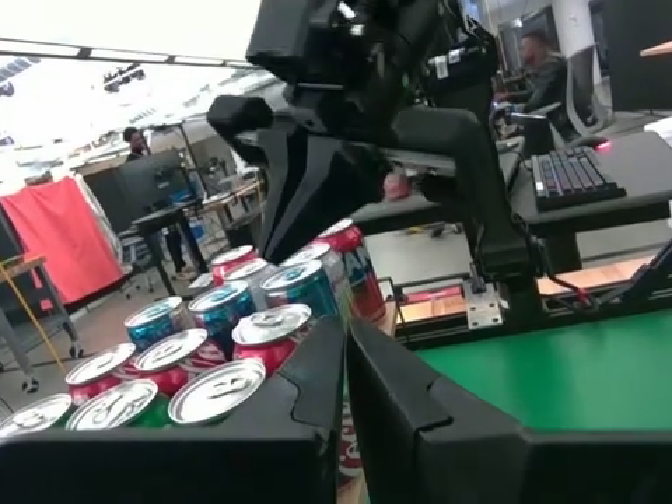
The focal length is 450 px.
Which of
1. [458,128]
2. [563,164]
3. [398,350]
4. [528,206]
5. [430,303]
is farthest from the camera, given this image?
[563,164]

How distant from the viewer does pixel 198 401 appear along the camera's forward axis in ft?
0.76

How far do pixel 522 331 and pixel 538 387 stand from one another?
0.14 meters

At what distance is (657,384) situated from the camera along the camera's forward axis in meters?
0.56

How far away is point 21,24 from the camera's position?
12.321 feet

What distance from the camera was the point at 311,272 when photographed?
0.36 metres

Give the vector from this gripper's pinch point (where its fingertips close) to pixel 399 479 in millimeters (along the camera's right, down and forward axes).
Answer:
(7, 13, -43)

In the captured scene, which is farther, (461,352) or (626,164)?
(626,164)

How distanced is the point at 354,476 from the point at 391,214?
820 mm

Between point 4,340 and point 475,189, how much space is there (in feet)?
13.78

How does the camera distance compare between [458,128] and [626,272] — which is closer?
[458,128]

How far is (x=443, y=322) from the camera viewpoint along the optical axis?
78.2 centimetres

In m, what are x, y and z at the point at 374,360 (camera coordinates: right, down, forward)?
(0.007, 0.019, 0.081)

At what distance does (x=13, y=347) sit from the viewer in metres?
3.34

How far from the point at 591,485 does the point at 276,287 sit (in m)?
0.32

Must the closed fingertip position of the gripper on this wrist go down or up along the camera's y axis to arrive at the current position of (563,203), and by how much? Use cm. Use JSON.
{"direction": "up", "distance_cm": 11.9}

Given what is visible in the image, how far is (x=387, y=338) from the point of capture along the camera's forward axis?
0.303ft

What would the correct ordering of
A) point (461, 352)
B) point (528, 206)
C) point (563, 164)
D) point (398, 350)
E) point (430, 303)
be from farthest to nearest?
1. point (563, 164)
2. point (528, 206)
3. point (430, 303)
4. point (461, 352)
5. point (398, 350)

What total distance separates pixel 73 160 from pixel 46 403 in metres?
5.37

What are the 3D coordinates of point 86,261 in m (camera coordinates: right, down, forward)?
(-2.693, 0.099, 4.670)

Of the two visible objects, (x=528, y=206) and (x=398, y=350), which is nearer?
(x=398, y=350)

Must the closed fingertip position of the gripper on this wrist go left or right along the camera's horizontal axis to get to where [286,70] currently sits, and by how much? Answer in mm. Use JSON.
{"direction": "left", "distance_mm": 29}

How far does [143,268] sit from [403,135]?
17.511 ft

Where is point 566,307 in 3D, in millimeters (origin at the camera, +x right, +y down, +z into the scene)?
(349, 85, 715)

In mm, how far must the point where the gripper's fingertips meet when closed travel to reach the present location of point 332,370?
35

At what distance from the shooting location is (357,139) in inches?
10.14

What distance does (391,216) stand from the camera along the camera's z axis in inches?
43.34
